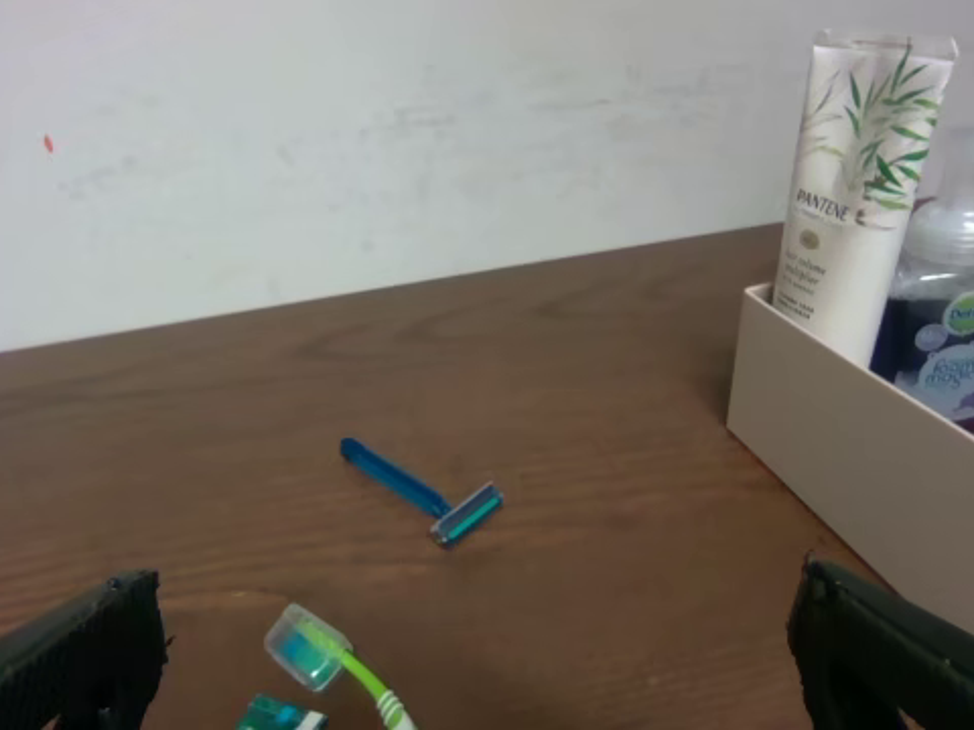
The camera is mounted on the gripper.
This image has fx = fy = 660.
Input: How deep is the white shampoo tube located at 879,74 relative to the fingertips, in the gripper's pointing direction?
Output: 21.5 centimeters.
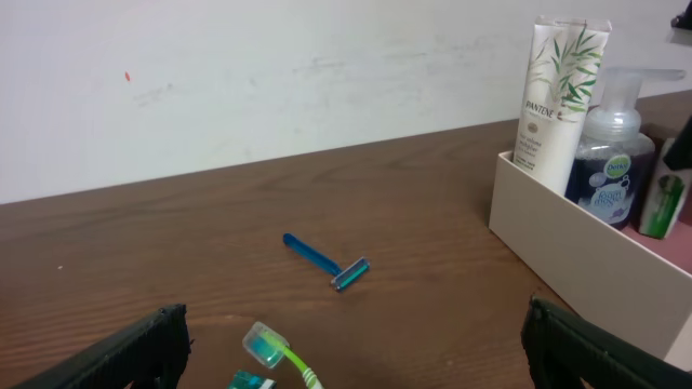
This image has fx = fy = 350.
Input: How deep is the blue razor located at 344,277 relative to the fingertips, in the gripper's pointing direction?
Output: 19.7 centimeters.
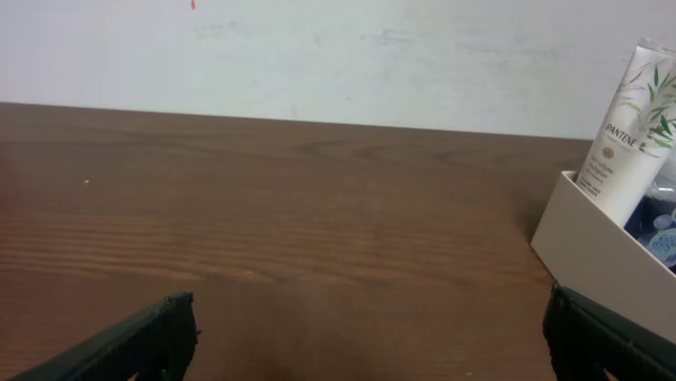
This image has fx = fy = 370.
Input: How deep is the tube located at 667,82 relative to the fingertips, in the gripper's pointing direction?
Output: 19.1 centimeters.
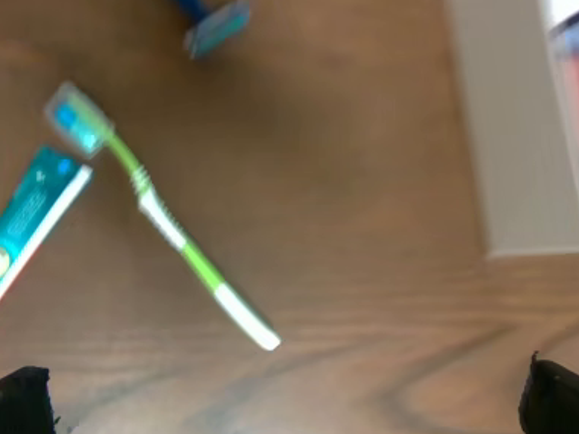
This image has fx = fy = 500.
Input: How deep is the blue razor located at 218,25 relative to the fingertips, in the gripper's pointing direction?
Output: 25.1 centimeters.
